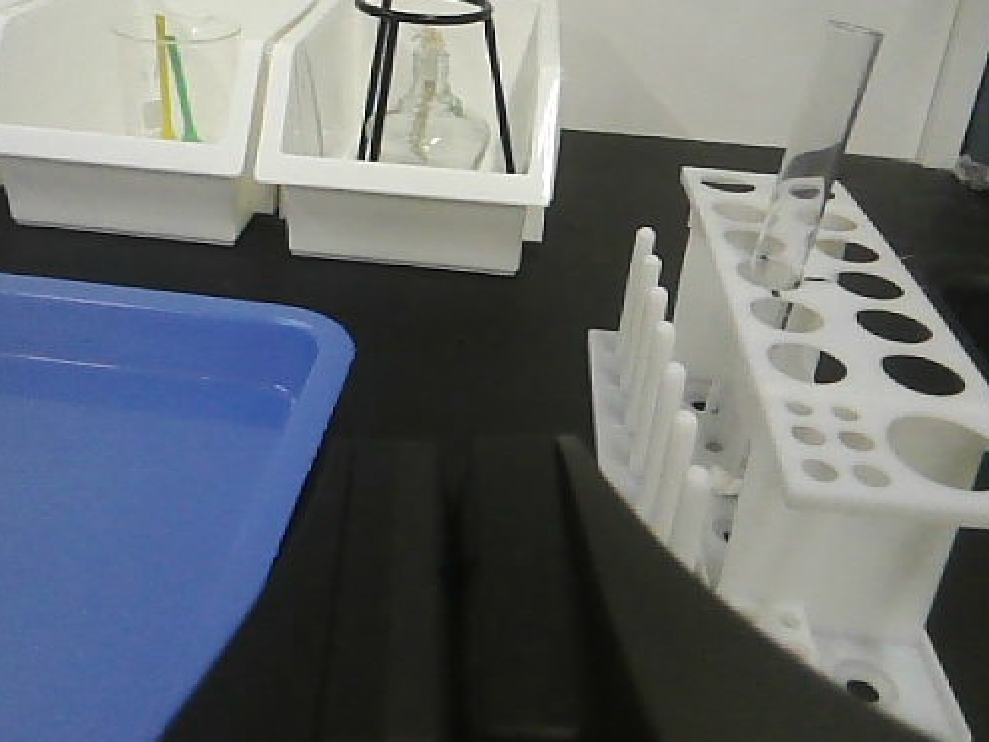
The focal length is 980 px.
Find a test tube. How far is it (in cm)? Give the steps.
Position in the image: (822, 130)
Opposite edges: (768, 288), (856, 26)
Apparent size = sqrt((856 - 768)^2 + (288 - 26)^2) = 276 px
Real size: about 9.2 cm
Depth = focal length * real size / apparent size = 980 * 9.2 / 276 = 32.7 cm
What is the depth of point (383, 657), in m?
0.076
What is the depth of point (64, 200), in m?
0.554
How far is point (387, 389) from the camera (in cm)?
44.3
